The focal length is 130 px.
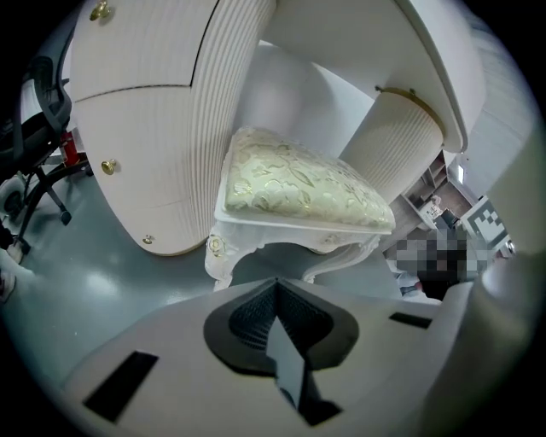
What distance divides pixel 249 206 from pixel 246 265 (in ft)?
1.35

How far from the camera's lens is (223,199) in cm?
10.9

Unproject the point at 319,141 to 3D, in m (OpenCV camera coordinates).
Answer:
(0.296, -0.497, 0.736)

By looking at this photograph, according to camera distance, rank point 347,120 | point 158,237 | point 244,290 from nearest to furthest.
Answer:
point 244,290, point 158,237, point 347,120

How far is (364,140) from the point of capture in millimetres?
370

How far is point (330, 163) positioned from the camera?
0.673 ft

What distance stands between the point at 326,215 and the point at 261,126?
74.8 centimetres

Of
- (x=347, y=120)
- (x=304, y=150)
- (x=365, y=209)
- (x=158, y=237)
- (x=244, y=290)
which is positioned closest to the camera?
(x=244, y=290)

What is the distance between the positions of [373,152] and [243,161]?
1.663 feet

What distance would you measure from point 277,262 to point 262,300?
45.3 centimetres

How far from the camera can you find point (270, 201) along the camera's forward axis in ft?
0.36

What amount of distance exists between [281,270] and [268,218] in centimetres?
43.7

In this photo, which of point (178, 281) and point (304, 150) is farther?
point (178, 281)

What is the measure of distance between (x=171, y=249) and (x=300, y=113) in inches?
35.40

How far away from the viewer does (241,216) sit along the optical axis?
0.372 feet

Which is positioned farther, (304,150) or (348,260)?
(348,260)

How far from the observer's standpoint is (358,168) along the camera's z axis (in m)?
0.43

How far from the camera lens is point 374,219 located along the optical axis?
16.3 cm

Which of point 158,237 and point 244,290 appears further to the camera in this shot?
point 158,237

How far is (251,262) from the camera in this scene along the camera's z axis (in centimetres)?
48.0

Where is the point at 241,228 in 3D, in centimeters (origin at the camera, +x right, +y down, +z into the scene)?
(-3.3, 1.1, 12.9)

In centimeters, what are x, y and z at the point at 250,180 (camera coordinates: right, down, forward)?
(-2.0, -3.2, 10.8)

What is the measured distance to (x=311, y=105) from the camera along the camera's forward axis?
0.58 m
